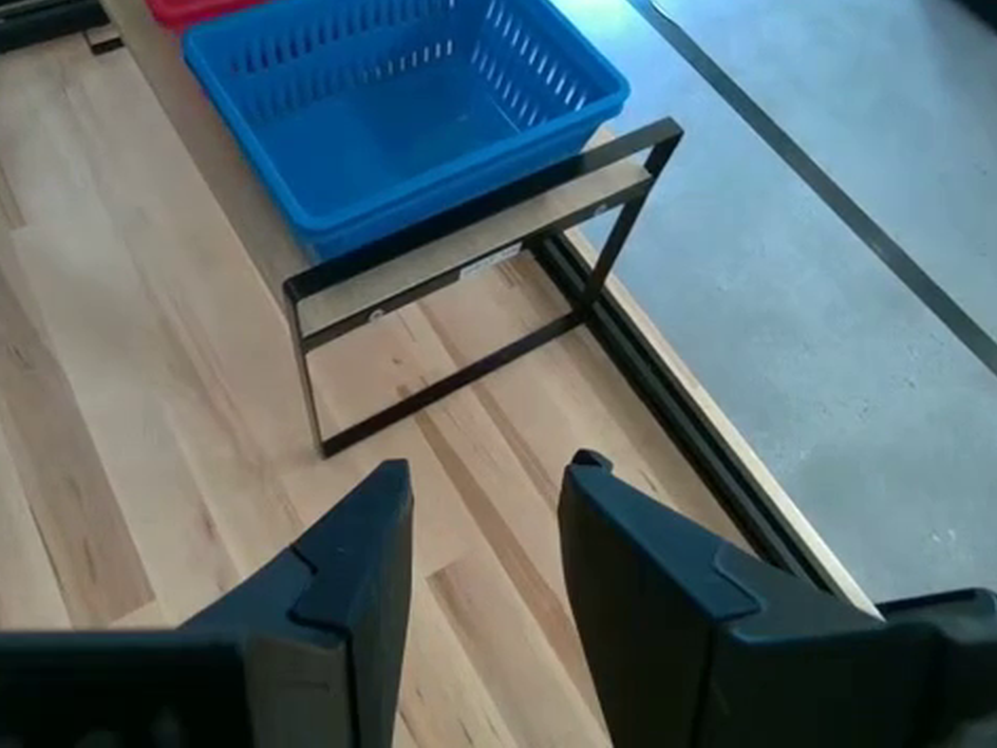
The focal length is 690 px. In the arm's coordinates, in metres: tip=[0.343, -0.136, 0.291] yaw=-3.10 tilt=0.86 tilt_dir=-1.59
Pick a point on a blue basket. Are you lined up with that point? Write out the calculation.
Blue basket: at (404, 94)
Going straight down, the gripper lands at: (408, 669)
Error right in the picture ≈ -0.015 m
Error up in the picture ≈ 0.257 m
Picture right, in the arm's axes = (cos(yaw), sin(yaw)) = (cos(-3.10), sin(-3.10)) = (-0.999, -0.042)
Picture up, in the arm's axes = (-sin(yaw), cos(yaw)) = (0.042, -0.999)
Move = error right · picture right + error up · picture up = -0.015 · (-0.999, -0.042) + 0.257 · (0.042, -0.999) = (0.026, -0.256) m
Target = tip + move = (0.343, -0.136) + (0.026, -0.256) = (0.369, -0.392) m
Distance to move = √(0.026² + (-0.256)²) = 0.257 m
Lined up (within 0.02 m)? 0.257 ≥ 0.02, so no
